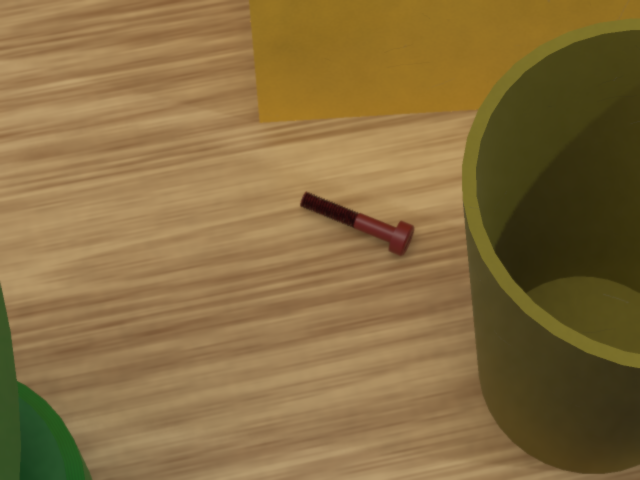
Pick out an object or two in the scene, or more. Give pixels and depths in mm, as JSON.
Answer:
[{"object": "bolt", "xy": [362, 222], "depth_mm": 428}]

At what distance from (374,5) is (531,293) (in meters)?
0.091

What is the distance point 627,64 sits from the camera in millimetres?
346

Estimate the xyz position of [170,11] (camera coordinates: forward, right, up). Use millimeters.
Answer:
(468, -46, 70)

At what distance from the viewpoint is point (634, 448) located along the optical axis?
0.373m

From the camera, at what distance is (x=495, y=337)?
344 millimetres

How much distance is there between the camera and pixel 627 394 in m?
0.321

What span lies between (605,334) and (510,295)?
0.115 m

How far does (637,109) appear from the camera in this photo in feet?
1.181

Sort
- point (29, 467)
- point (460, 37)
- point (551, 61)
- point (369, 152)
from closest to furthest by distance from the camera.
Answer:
point (551, 61), point (29, 467), point (460, 37), point (369, 152)

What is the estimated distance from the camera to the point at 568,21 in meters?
0.413

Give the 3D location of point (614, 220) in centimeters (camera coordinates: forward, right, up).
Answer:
(39.9, 7.7, 0.5)

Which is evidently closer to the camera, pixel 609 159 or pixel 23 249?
pixel 609 159

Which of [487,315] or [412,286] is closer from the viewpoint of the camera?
[487,315]

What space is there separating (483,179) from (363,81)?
10.3 centimetres

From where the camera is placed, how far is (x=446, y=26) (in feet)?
1.350

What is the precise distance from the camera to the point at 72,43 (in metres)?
0.464
